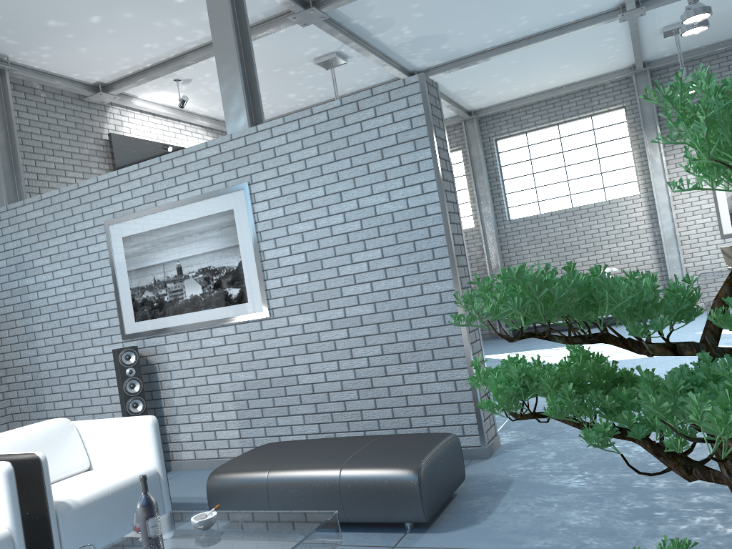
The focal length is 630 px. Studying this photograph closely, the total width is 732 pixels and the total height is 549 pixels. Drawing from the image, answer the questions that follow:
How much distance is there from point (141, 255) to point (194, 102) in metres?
3.84

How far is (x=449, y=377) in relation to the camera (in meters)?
4.10

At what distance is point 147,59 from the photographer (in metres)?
6.77

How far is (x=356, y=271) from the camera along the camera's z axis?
14.3 feet

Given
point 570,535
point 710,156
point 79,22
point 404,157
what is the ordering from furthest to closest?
point 79,22 → point 404,157 → point 570,535 → point 710,156

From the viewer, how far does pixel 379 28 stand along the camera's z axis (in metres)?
6.96

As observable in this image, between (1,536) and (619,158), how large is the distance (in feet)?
33.3

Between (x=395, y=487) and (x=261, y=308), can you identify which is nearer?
(x=395, y=487)

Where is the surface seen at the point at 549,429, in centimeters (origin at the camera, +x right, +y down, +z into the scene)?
(129, 109, 447)

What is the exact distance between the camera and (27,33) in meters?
5.79

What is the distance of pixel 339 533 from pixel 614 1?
6975 mm

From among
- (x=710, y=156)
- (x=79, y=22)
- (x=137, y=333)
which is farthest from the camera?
(x=79, y=22)

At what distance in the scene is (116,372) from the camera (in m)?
5.04

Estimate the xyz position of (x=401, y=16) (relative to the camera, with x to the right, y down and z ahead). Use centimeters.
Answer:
(38, -274, 673)

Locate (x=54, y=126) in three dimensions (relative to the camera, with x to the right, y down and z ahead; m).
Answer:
(-3.39, -1.62, 6.91)

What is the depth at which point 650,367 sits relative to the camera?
6.12 meters

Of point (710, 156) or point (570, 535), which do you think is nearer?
point (710, 156)

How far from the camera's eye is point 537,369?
809 millimetres

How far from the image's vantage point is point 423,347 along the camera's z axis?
13.7 feet

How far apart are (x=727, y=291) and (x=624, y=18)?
7903 millimetres

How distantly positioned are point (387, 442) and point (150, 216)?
2.85 m

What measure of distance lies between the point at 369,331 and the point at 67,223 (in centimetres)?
300

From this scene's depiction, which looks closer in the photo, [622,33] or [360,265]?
[360,265]
